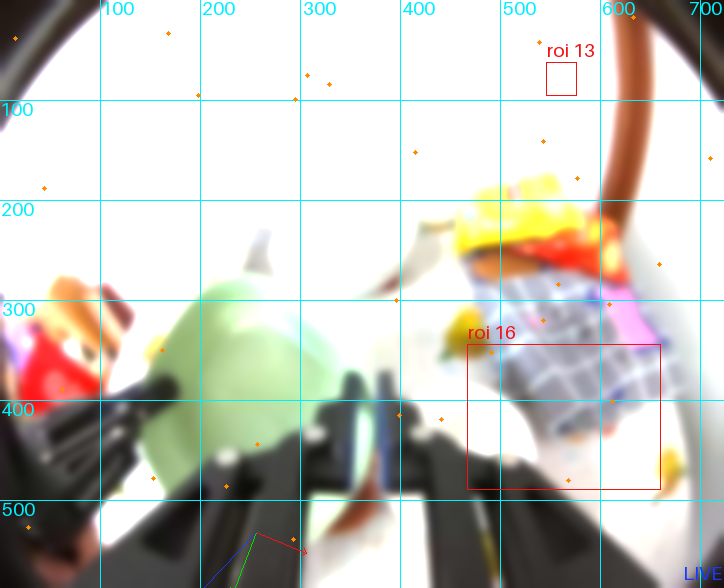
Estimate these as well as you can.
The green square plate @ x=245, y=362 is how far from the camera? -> About 6.2 inches.
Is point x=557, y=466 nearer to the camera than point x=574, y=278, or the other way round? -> Point x=557, y=466 is nearer.
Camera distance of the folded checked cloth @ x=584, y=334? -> I'd say 9.6 inches.
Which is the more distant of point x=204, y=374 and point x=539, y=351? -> Point x=539, y=351, I'd say.
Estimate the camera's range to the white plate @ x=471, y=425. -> Depth: 8.5 inches.
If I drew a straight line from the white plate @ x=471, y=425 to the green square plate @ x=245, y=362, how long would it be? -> Somewhere around 7.4 inches.
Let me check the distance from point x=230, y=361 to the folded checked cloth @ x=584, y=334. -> About 13.5 inches.
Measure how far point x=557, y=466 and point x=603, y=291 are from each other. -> Estimated: 8.4 inches.
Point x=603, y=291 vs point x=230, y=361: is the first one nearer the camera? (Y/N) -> N
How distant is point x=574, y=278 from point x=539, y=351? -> Just about 5.6 inches.
